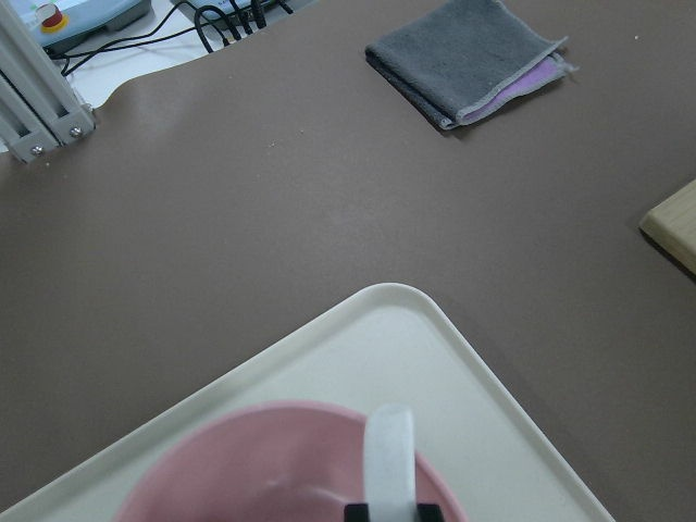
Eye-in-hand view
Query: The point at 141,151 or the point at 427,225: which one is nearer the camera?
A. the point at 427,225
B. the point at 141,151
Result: A.
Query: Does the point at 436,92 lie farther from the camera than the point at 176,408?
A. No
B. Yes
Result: B.
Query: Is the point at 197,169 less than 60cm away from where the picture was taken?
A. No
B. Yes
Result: B.
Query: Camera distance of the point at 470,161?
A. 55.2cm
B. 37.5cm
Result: B.
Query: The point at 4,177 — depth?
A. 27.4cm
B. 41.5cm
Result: B.
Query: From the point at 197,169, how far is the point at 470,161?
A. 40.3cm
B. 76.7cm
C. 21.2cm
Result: C.
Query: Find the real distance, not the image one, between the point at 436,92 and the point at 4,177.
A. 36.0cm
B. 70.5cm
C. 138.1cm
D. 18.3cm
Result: A.
